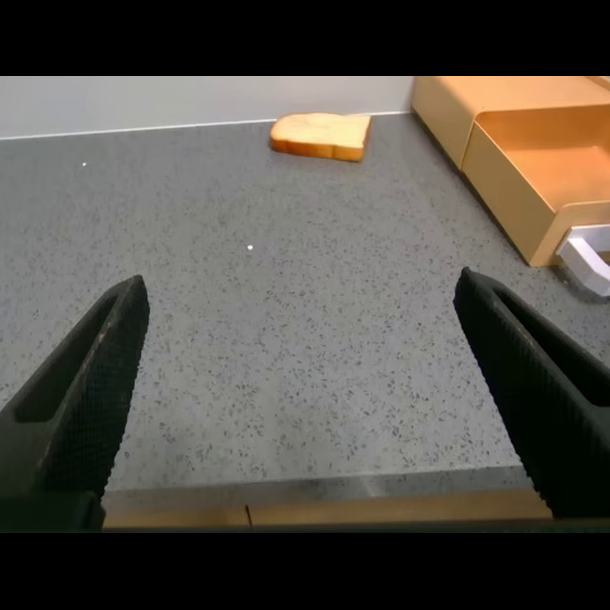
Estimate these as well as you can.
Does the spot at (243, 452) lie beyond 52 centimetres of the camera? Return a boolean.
false
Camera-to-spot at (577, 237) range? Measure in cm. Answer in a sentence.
The spot at (577, 237) sits about 38 centimetres away.
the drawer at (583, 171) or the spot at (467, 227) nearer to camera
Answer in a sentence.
The spot at (467, 227) is closest.
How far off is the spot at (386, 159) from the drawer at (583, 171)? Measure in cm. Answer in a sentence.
My estimate is 23 centimetres.
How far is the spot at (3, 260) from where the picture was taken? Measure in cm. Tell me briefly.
About 39 centimetres from the camera.
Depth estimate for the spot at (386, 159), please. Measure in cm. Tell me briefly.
Close to 55 centimetres.
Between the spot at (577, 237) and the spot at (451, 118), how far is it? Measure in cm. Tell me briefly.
Approximately 23 centimetres.
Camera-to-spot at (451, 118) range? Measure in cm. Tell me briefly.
52 centimetres.
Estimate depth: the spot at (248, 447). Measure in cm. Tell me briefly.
About 27 centimetres.
